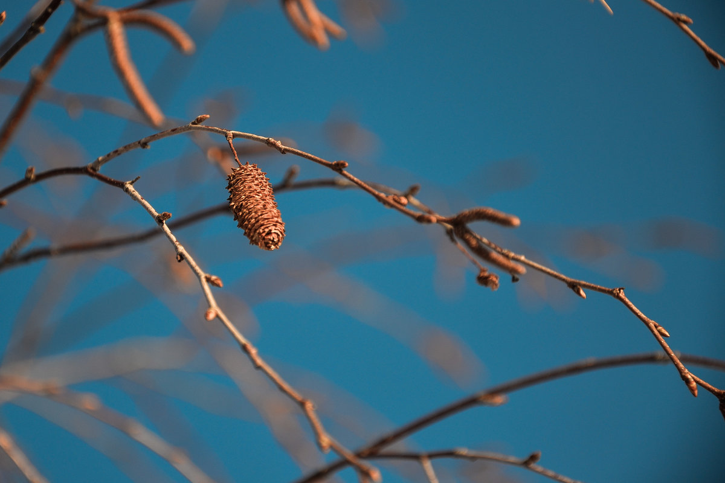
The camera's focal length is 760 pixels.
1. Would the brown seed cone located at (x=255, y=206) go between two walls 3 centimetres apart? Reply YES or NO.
YES
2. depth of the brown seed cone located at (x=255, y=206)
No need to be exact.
It's 22 centimetres away.
